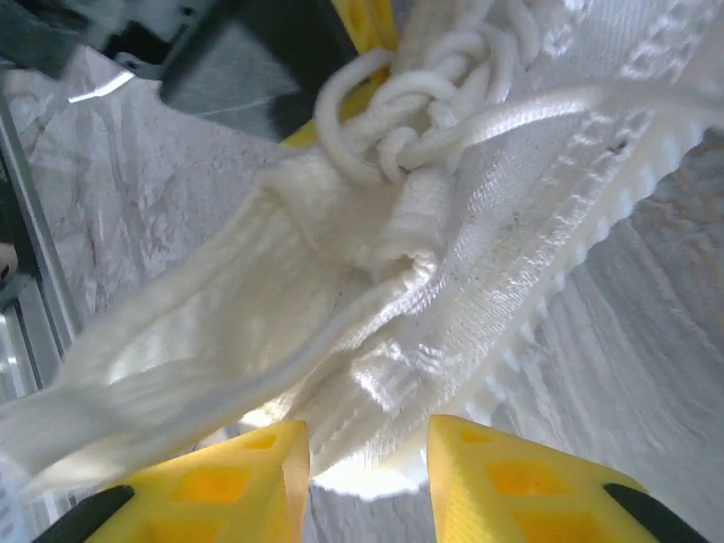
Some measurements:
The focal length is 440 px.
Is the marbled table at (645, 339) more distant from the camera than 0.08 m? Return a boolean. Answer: True
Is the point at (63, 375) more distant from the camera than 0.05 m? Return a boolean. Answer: True
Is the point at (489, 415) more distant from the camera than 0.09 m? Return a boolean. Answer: True
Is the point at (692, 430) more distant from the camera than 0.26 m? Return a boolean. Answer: False
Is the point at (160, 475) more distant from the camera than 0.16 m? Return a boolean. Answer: False
